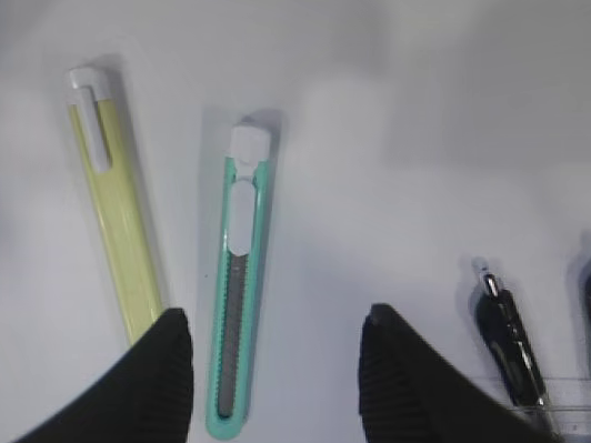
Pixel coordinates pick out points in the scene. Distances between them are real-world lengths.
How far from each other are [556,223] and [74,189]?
0.601 feet

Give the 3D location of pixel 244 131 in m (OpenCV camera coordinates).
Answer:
(-0.018, -0.032, 0.192)

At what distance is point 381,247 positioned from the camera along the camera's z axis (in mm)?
213

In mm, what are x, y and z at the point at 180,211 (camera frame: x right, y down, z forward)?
(-44, -4, 208)

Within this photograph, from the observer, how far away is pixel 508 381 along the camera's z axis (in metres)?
0.219

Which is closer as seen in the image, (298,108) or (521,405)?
(298,108)

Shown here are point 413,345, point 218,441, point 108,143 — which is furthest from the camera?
point 218,441

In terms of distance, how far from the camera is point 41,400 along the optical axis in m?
0.227

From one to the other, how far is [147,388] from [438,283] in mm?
154

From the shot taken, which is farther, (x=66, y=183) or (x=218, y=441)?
(x=218, y=441)

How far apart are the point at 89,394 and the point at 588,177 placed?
7.56 inches

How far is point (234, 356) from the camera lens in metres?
0.217

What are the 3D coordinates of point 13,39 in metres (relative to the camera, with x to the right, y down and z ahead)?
(-0.101, -0.065, 0.193)

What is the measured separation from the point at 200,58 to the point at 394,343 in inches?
5.36

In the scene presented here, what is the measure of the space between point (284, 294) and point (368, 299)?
3.3 centimetres

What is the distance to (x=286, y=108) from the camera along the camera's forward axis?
0.200 m

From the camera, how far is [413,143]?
203mm

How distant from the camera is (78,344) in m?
0.221

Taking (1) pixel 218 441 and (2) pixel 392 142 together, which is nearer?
(2) pixel 392 142

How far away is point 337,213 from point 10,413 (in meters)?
0.160

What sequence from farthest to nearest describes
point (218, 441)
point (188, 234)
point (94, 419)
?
point (218, 441) > point (188, 234) > point (94, 419)

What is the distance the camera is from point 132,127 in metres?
0.201

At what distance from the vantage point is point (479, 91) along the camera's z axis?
20.0cm
